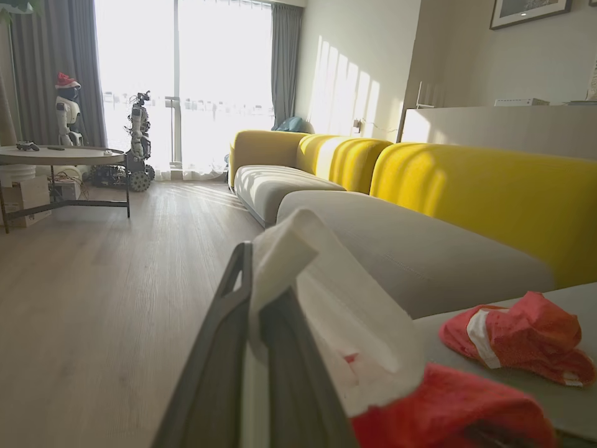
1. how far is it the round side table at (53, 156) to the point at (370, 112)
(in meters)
roughly 2.33m
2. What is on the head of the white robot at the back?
A red hat
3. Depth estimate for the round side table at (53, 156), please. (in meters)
roughly 1.63m
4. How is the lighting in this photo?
Bright sunlight comes through the window at the back, leaving it overexposed.
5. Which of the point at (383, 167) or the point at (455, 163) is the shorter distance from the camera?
the point at (455, 163)
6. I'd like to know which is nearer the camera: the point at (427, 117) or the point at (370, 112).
the point at (427, 117)
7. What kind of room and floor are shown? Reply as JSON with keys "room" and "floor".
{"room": "living room", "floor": "light wood-look planks"}
